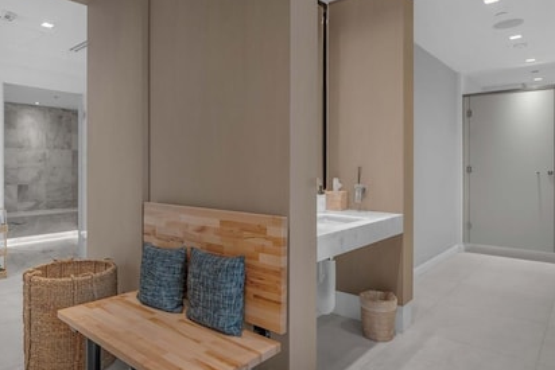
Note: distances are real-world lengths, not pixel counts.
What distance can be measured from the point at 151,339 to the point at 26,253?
15.9 feet

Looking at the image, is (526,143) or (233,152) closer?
(233,152)

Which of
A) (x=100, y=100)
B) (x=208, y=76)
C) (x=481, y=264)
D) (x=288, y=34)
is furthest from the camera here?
(x=481, y=264)

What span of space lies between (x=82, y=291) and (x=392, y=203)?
230cm

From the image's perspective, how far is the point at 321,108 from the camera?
11.9ft

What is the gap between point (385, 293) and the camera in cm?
335

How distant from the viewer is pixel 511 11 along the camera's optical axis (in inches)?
153

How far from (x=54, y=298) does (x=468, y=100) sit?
6023 mm

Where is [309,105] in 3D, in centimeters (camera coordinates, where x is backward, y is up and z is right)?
(-212, 41, 16)

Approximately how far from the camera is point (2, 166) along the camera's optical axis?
466 cm

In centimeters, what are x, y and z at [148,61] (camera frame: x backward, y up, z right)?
(-269, 84, -87)

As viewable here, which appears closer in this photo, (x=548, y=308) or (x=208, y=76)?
(x=208, y=76)

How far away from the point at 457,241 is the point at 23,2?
6.15 meters

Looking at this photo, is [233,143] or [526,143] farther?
[526,143]

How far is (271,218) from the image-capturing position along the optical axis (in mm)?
2015

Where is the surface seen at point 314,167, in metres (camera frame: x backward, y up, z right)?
(-2.20, 0.10, 0.19)

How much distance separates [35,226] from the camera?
724cm

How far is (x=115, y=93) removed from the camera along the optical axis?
2.93 metres

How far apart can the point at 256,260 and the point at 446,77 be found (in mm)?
4747

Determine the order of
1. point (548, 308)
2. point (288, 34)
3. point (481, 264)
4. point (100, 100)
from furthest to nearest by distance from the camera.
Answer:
point (481, 264) → point (548, 308) → point (100, 100) → point (288, 34)

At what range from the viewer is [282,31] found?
198cm

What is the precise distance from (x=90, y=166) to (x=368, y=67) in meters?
2.38

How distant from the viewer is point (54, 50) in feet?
15.8
